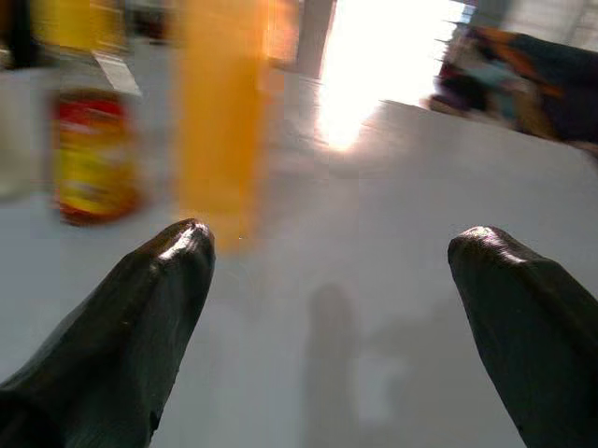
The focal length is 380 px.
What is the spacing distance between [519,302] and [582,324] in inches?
0.45

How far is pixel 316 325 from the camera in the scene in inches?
8.11

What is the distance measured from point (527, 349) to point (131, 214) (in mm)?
236

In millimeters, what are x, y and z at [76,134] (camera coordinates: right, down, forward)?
(-117, -44, 199)

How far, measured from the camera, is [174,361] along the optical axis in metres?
0.081

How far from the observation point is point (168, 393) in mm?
80

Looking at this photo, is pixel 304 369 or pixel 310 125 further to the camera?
pixel 310 125

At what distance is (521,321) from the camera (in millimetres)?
72

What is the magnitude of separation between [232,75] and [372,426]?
0.170 m

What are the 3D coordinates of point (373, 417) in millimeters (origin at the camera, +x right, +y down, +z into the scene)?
(33, 89, 166)

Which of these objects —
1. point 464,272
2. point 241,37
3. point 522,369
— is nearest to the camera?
point 522,369

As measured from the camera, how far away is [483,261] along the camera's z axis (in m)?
0.086

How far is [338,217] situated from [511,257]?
23.3cm

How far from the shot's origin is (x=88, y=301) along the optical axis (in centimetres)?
6.5

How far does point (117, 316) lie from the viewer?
0.061 metres

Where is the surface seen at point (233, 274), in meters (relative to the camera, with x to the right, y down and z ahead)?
(-0.039, 0.035, 0.228)

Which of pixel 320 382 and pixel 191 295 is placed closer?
pixel 191 295

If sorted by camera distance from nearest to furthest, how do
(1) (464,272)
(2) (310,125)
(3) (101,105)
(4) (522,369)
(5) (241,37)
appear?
(4) (522,369) < (1) (464,272) < (5) (241,37) < (3) (101,105) < (2) (310,125)

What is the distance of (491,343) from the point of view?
8.3 centimetres

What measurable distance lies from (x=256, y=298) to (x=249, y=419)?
0.072 meters

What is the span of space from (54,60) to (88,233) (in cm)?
10.0

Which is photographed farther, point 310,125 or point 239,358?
point 310,125

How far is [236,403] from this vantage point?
0.157 meters
